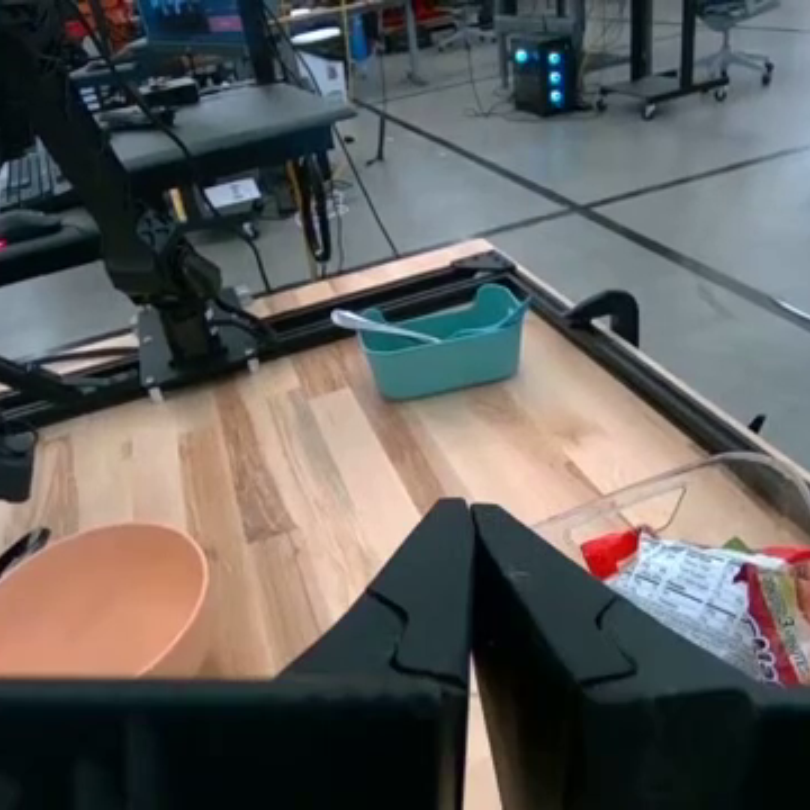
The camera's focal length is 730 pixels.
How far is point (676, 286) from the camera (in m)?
2.689
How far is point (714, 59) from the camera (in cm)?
508.5
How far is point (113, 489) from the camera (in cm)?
65.2
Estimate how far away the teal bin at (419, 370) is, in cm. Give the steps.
Actual span ≈ 14.7 cm
Edges: (374, 378), (523, 321)
Span in pixels = √((523 - 374)² + (378 - 321)²) = 160 px
Distance from the camera = focal length × actual span / span in pixels = 730 × 14.7 / 160 = 67.1 cm
